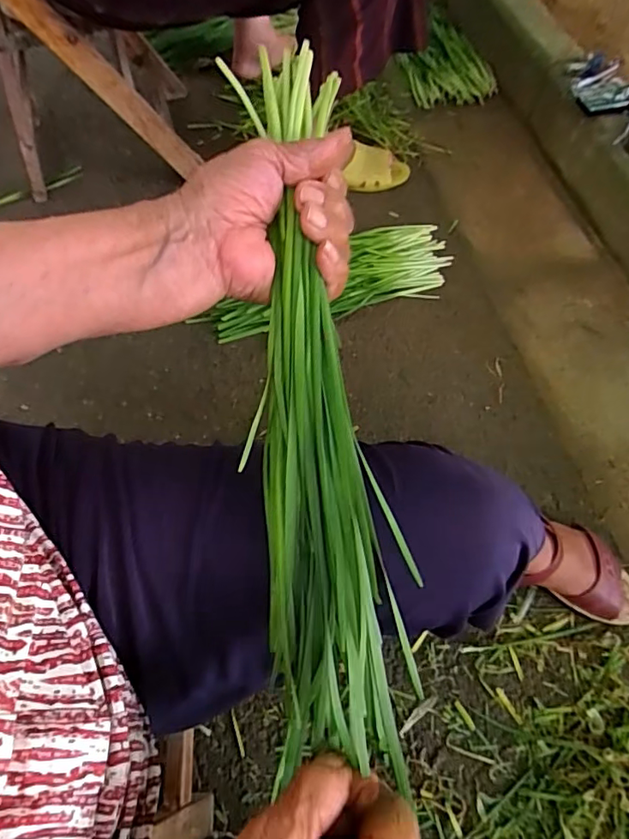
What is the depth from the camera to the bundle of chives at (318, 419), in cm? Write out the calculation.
Opposite edges: (289, 52), (360, 772)
Real span parallel to the image plane ≈ 42.1 cm
Span in pixels = √((360 - 289)² + (772 - 52)²) = 723 px
Focal length ≈ 530 px
Depth = focal length · real span / span in pixels = 530 · 42.1 / 723 = 30.9 cm
